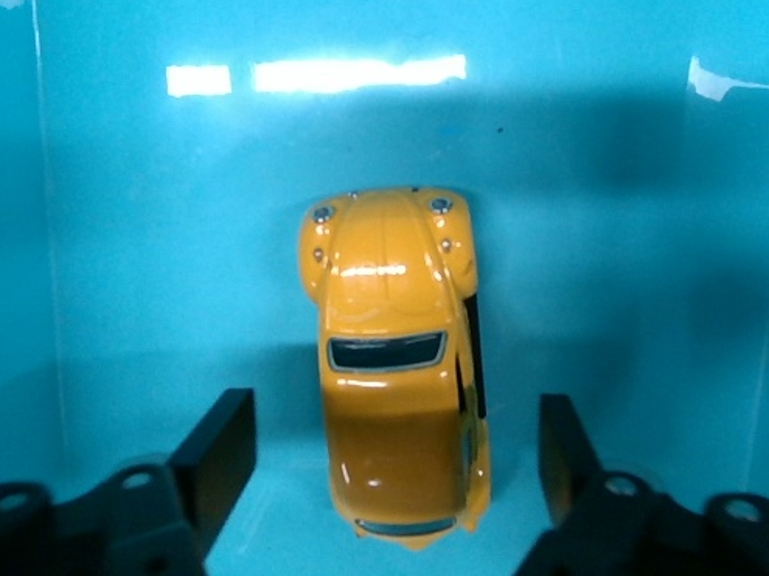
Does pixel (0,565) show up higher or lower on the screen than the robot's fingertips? In the picture, pixel (0,565) appears lower than the robot's fingertips.
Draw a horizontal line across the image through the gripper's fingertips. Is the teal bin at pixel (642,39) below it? No.
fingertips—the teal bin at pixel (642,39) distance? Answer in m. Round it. Estimated at 0.13 metres.
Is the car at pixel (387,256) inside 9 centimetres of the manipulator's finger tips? yes
